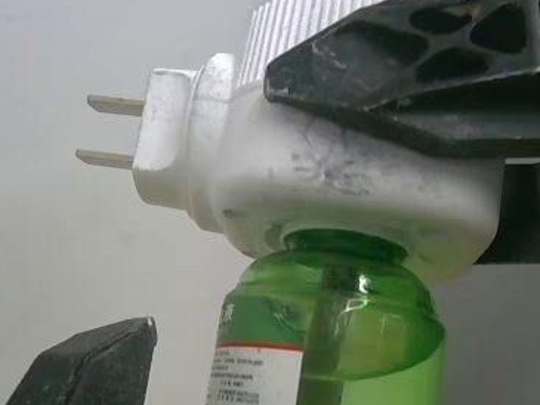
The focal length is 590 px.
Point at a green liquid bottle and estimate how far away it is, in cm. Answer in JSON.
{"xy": [329, 355], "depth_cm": 9.3}
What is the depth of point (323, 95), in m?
0.08
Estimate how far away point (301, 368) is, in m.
0.09
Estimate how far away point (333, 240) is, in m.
0.10
